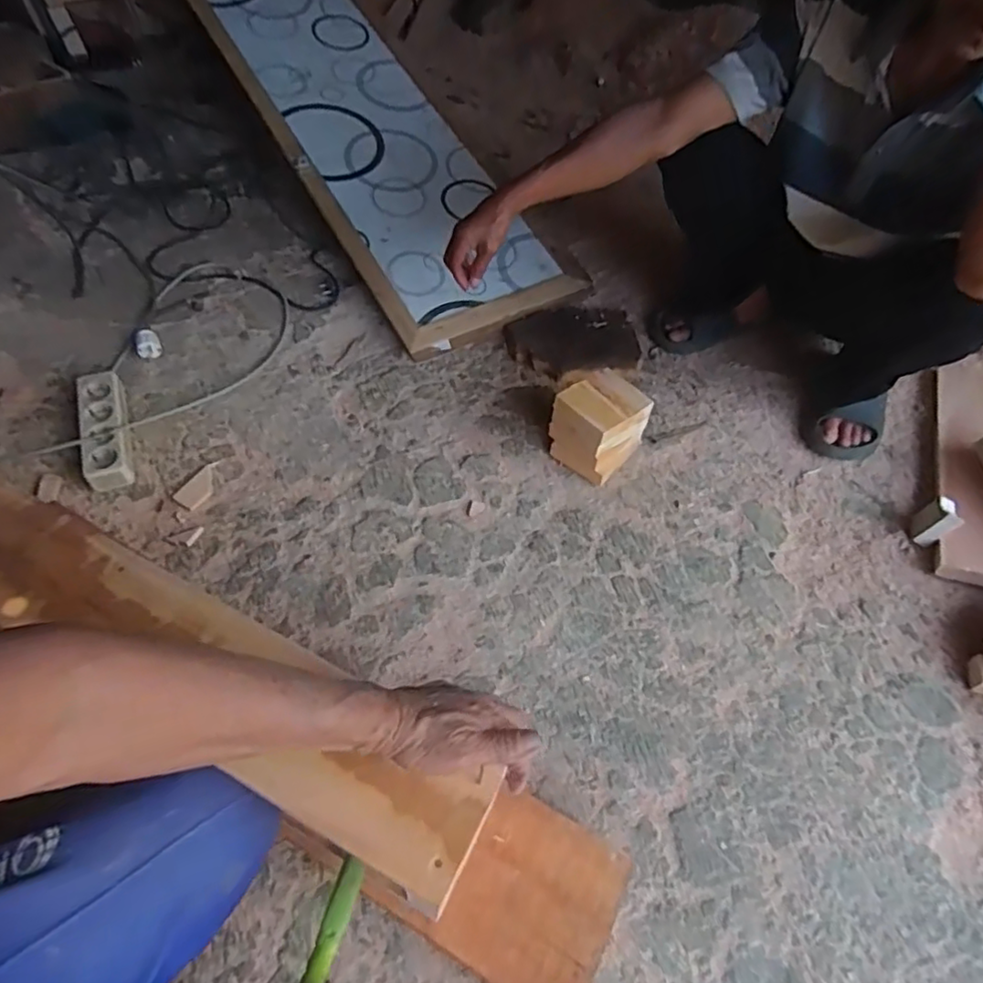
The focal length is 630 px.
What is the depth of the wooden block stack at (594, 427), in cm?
97.4
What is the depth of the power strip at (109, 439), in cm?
93.6
